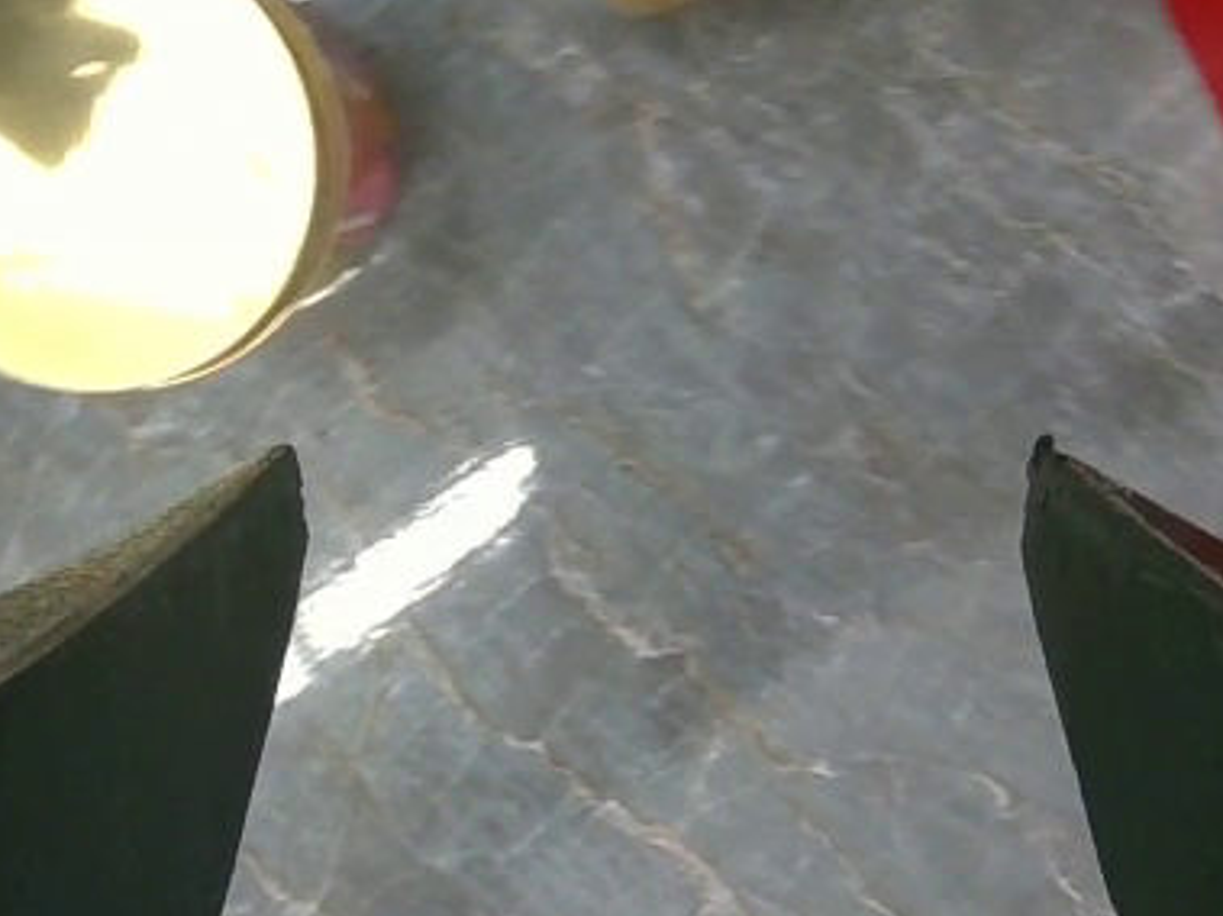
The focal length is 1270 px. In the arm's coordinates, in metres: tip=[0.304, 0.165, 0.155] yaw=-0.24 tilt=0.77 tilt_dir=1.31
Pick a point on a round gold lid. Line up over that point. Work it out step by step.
Round gold lid: at (85, 127)
Spot straight below the gripper: (651, 340)
Offset right in the picture: about -0.099 m
Offset up in the picture: about 0.046 m
Picture right, in the arm's axes = (cos(yaw), sin(yaw)) = (cos(-0.24), sin(-0.24)) = (0.971, -0.238)
Picture up, in the arm's axes = (-sin(yaw), cos(yaw)) = (0.238, 0.971)
Move = offset right * picture right + offset up * picture up = -0.099 * (0.971, -0.238) + 0.046 * (0.238, 0.971) = (-0.085, 0.068) m
Goal = tip + move = (0.304, 0.165) + (-0.085, 0.068) = (0.219, 0.233) m
Distance to move = sqrt((-0.085)^2 + 0.068^2) = 0.109 m
Lined up to begin with (within 0.02 m)? 0.109 >= 0.02, so no
